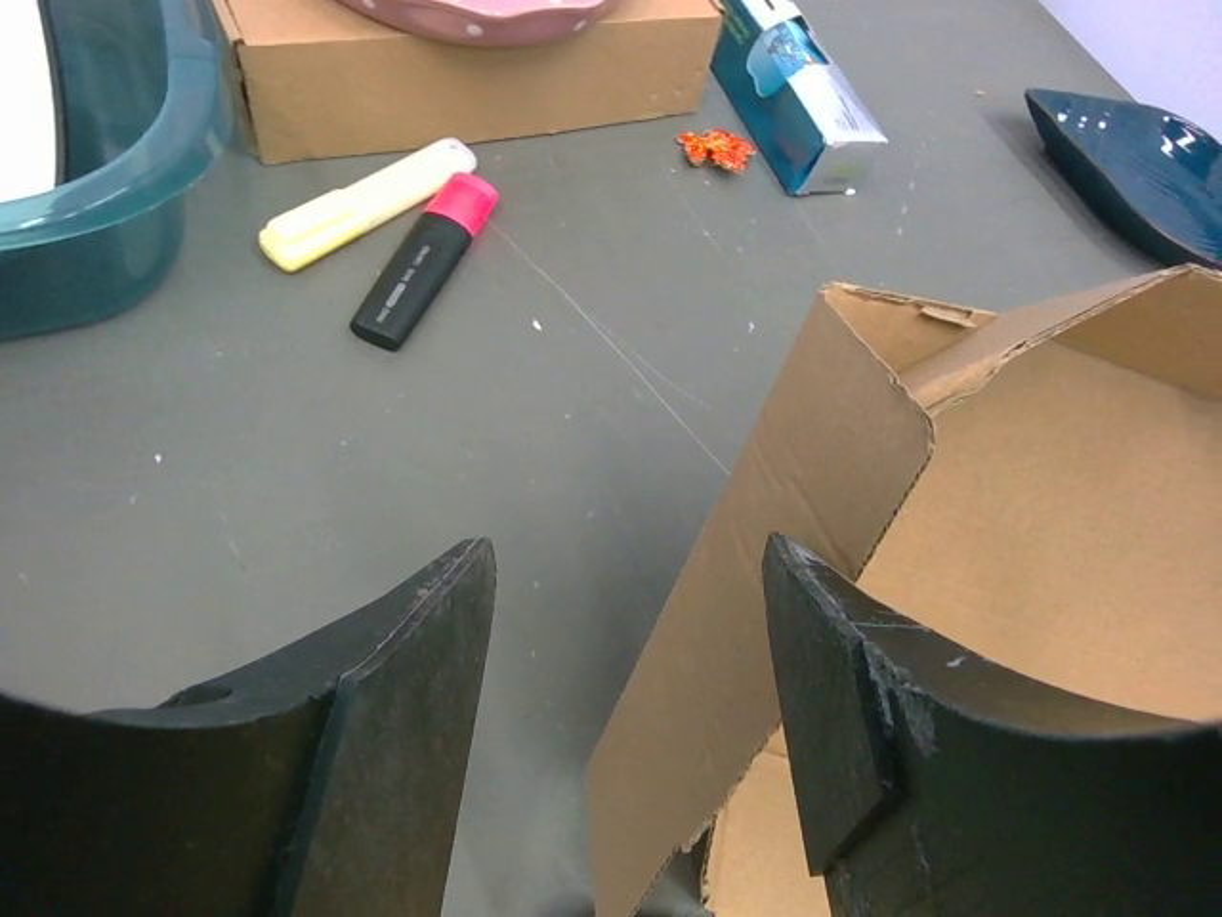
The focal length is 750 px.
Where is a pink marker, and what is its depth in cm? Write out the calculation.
Location: (455, 214)
Opposite edges: (402, 245), (448, 276)
Apparent span = √((448 - 402)² + (276 - 245)²) = 55 px
Physical span ≈ 2.5 cm
Depth = focal length · physical span / apparent span = 750 · 2.5 / 55 = 34.1 cm
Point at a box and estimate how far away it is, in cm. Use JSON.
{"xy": [1007, 472], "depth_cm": 21.8}
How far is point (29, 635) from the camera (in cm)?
24.5
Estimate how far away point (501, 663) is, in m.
0.277
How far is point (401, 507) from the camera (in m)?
0.297
